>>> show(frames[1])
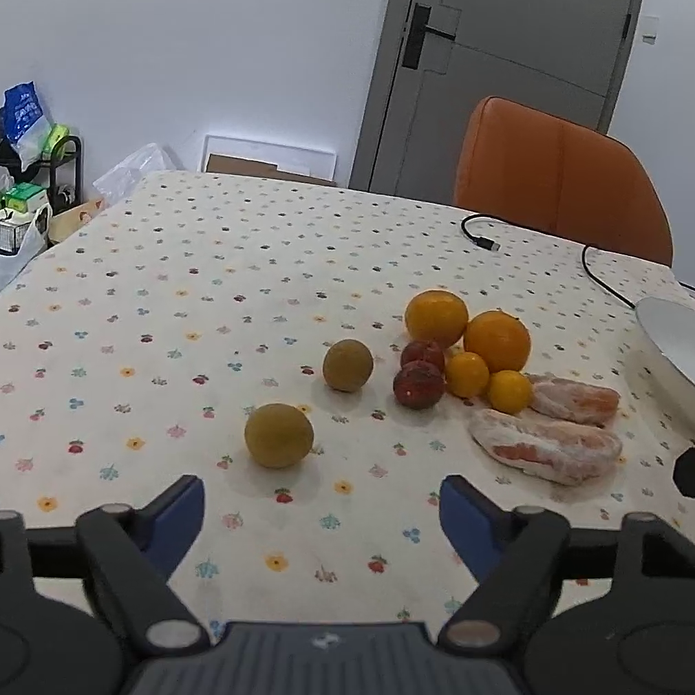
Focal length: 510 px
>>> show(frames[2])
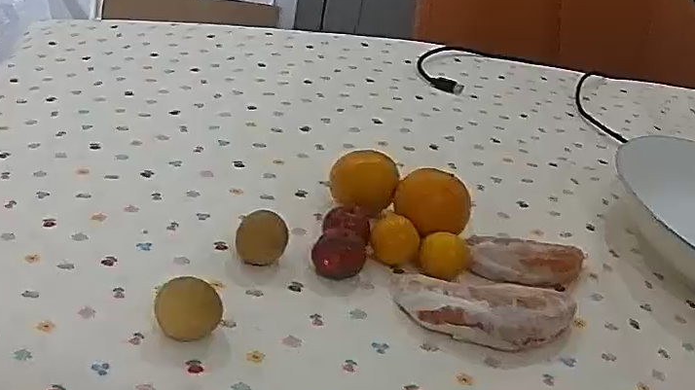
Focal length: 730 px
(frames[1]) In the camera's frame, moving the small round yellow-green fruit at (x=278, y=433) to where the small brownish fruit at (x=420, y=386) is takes 0.07 meters to the right, 0.02 meters up and 0.05 meters forward.
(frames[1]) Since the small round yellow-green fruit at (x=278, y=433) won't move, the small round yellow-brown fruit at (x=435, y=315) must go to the left in the image to meet it.
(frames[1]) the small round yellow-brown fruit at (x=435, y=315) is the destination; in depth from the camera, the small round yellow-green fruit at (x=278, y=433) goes farther
